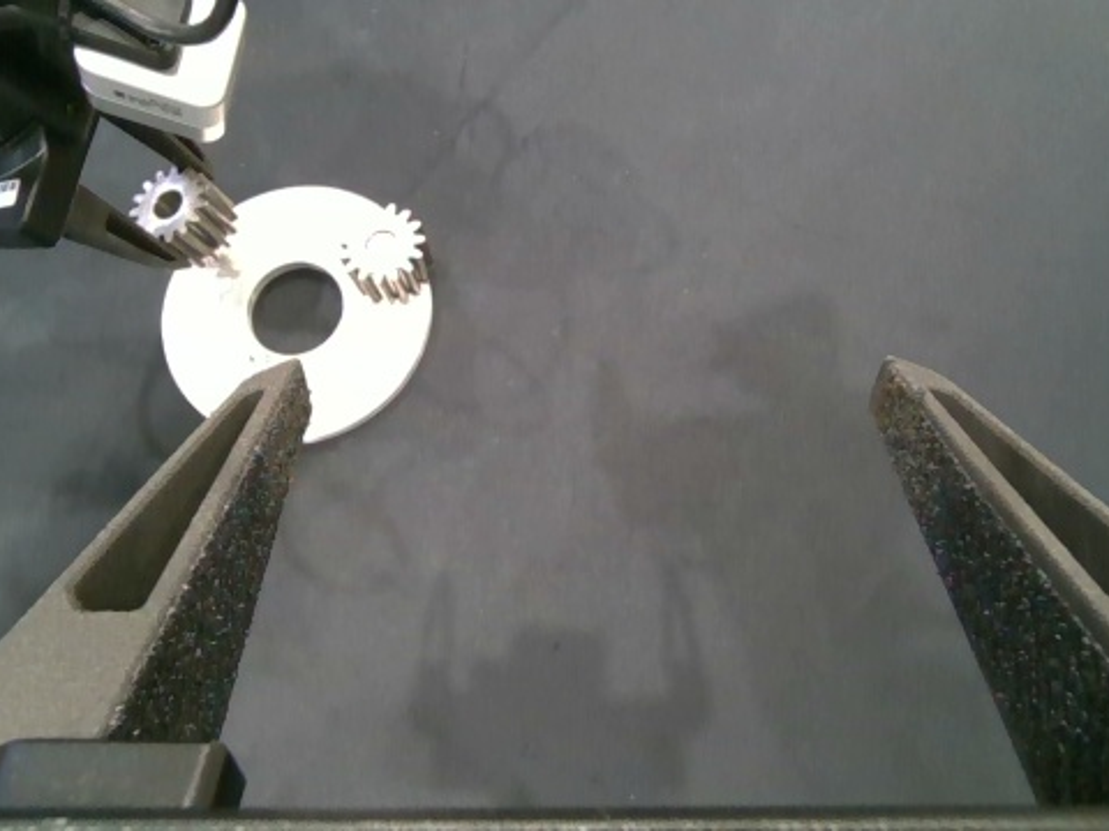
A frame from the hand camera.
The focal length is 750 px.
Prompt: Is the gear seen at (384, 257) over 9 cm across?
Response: No.

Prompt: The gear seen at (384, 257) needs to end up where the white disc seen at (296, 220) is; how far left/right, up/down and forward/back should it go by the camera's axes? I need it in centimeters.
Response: 5.1 cm left, 2.5 cm up and 2.6 cm forward.

